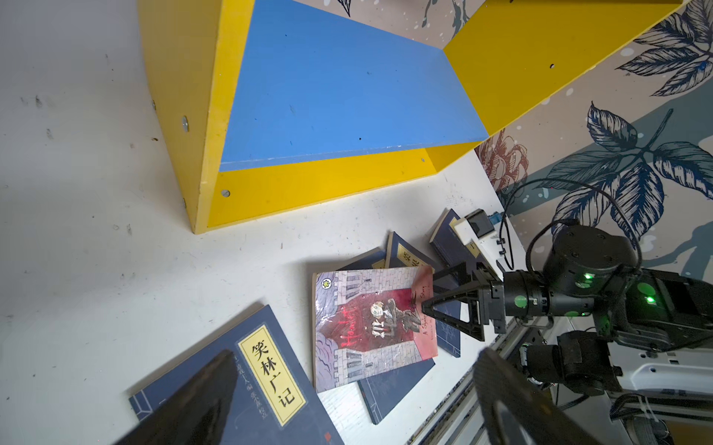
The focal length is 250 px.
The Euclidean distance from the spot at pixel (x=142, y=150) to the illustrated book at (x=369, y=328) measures 34.3 centimetres.
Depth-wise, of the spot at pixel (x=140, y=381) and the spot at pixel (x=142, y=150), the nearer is the spot at pixel (x=140, y=381).
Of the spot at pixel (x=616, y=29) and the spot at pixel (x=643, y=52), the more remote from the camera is the spot at pixel (x=643, y=52).
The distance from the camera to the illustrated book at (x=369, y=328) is 33.6 centimetres.
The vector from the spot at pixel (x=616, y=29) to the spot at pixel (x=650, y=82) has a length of 31.7 centimetres.
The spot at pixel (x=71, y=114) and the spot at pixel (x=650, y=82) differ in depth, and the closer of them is the spot at pixel (x=71, y=114).
